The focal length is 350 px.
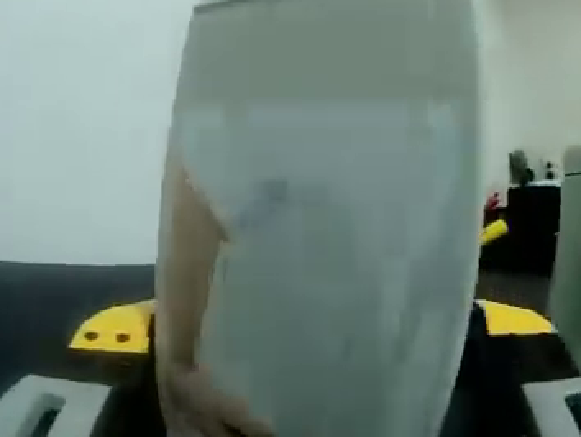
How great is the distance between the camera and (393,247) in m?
0.064

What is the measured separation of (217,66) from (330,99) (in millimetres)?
31

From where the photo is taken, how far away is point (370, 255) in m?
0.065

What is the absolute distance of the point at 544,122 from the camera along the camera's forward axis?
169.4cm

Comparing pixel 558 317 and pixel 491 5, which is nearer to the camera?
pixel 558 317

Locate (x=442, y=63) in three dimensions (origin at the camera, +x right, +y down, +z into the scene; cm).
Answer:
(3.1, -3.1, 6.1)

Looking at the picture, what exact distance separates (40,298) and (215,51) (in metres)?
0.339

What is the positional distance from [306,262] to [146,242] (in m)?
0.487

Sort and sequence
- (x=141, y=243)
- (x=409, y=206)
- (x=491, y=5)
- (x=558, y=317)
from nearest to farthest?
(x=409, y=206)
(x=558, y=317)
(x=141, y=243)
(x=491, y=5)

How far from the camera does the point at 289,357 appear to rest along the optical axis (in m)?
0.069

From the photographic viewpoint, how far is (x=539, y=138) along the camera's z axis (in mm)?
1735

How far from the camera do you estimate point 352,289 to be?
0.216 ft

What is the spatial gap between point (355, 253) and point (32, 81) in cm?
49.3

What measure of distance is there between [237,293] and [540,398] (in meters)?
0.070

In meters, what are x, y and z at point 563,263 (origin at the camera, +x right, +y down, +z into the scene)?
(0.189, 0.043, 0.188)

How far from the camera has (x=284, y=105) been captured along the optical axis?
7.2 centimetres

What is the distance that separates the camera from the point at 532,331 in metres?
0.080

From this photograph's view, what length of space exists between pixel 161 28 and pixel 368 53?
51.7 cm

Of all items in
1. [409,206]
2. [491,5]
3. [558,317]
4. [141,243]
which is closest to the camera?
[409,206]

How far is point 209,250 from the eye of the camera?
0.074m

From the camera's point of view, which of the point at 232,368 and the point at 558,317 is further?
the point at 558,317

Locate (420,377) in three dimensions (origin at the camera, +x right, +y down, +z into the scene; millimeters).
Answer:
(25, 32, 60)
